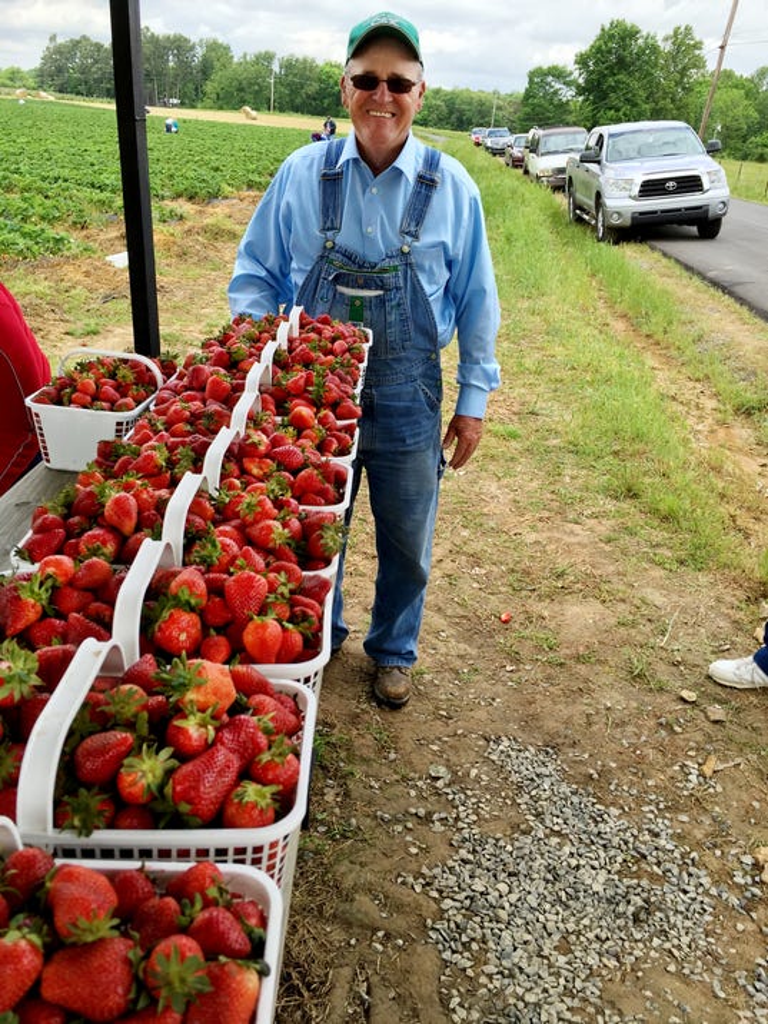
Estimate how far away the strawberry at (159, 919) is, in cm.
102.0
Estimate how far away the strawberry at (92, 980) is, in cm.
92.8
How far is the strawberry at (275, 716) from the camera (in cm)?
137.1
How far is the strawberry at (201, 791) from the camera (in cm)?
118.8
